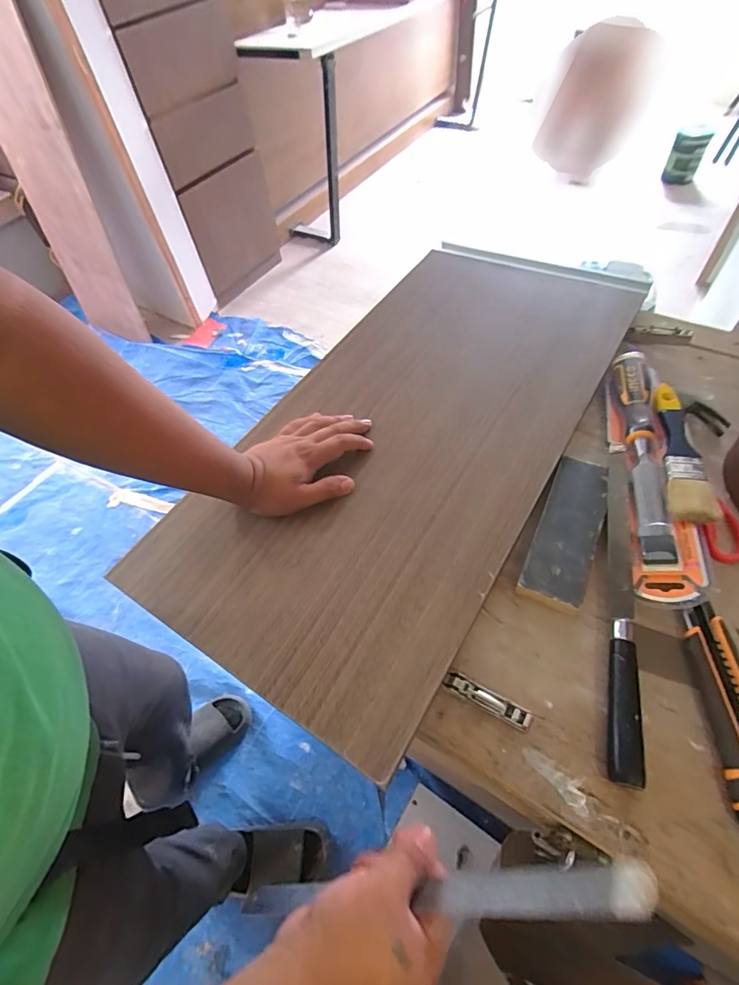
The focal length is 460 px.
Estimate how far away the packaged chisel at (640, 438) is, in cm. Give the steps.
Opposite edges: (629, 351), (675, 607)
Real size across the line of sight: about 27.7 cm
Size in the image = sqrt((675 - 629)^2 + (607 - 351)^2) = 260 px
Depth = focal length * real size / size in the image = 460 * 27.7 / 260 = 49.0 cm
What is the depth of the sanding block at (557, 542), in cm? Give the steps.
Opposite edges: (593, 464), (547, 603)
Real size across the line of sight: about 15.2 cm
Size in the image = sqrt((593 - 547)^2 + (603 - 464)^2) = 146 px
Depth = focal length * real size / size in the image = 460 * 15.2 / 146 = 47.9 cm
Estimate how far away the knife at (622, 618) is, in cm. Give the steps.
Opposite edges: (624, 452), (622, 787)
Real size across the line of sight: about 31.2 cm
Size in the image = sqrt((624 - 622)^2 + (787 - 452)^2) = 335 px
Depth = focal length * real size / size in the image = 460 * 31.2 / 335 = 42.8 cm
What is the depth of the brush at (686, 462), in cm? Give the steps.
Opposite edges: (658, 384), (705, 524)
Real size across the line of sight: about 15.7 cm
Size in the image = sqrt((705 - 658)^2 + (524 - 384)^2) = 148 px
Depth = focal length * real size / size in the image = 460 * 15.7 / 148 = 48.8 cm
